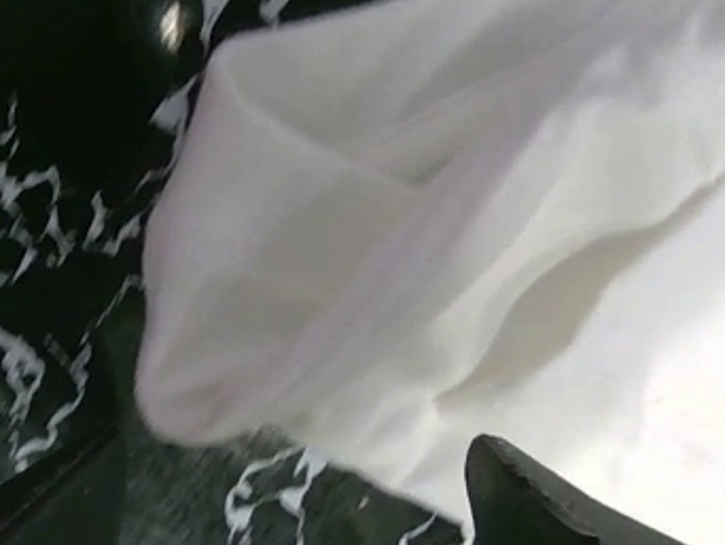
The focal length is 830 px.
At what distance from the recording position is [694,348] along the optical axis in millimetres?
179

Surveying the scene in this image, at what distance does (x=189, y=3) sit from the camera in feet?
0.40

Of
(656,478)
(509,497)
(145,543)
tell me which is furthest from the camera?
(656,478)

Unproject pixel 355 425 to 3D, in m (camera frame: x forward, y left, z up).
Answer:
(0.158, 0.002, -0.030)

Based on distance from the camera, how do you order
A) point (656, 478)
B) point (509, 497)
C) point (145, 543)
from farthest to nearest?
point (656, 478) > point (145, 543) > point (509, 497)

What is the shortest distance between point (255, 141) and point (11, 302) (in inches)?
1.93

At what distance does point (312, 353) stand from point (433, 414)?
0.120 ft

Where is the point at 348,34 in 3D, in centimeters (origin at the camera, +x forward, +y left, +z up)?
(13.0, 0.2, 3.6)

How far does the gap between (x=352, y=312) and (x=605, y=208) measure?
0.05 meters

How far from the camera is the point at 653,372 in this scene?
0.18 m

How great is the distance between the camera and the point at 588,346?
161 millimetres

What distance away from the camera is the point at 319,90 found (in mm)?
132

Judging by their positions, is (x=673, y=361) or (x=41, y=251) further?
(x=673, y=361)

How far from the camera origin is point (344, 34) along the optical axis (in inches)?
5.13

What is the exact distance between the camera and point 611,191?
146mm

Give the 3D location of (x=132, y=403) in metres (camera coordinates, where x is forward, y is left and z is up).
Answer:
(0.151, 0.043, -0.025)

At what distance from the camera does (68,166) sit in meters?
0.13

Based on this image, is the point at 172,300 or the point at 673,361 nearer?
the point at 172,300

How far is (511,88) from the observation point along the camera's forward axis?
0.464 feet

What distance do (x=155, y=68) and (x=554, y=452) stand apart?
0.11 m

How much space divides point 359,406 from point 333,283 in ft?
0.09

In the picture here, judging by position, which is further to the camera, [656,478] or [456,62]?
[656,478]
